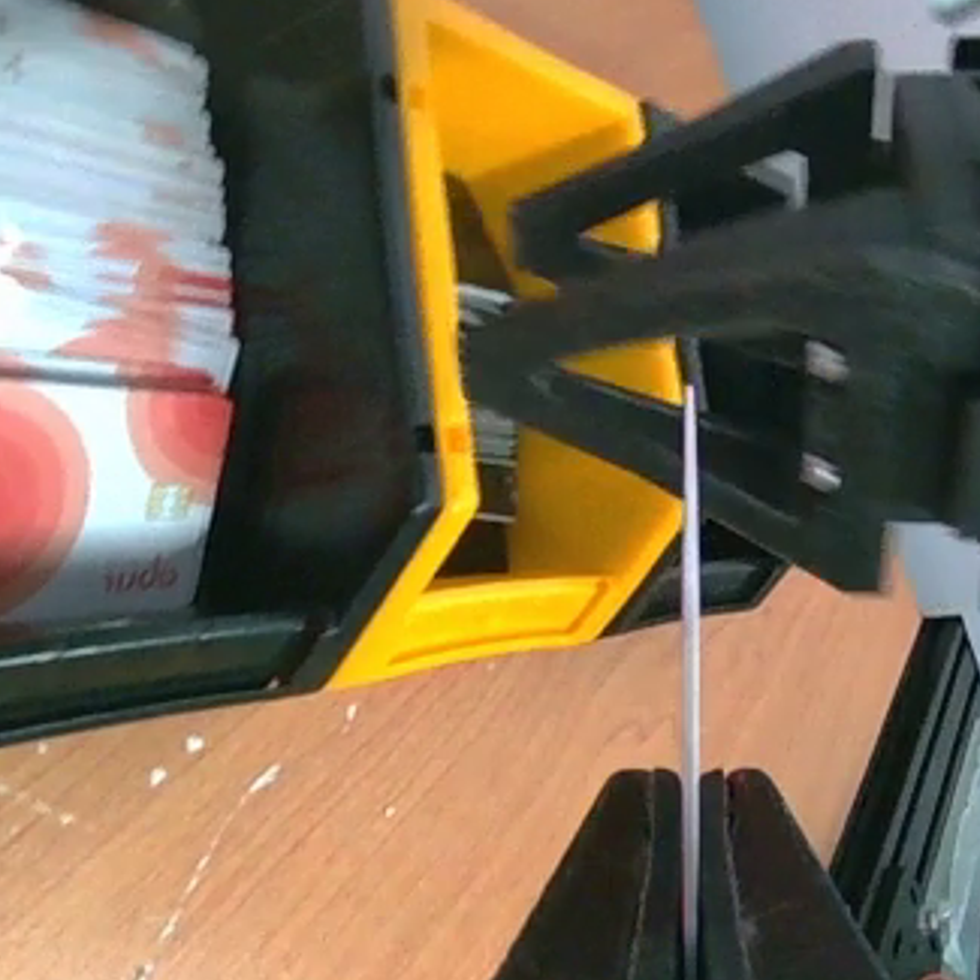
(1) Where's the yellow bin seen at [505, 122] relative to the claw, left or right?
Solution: Left, I think.
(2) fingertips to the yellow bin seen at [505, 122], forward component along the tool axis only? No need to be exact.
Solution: 12 in more.
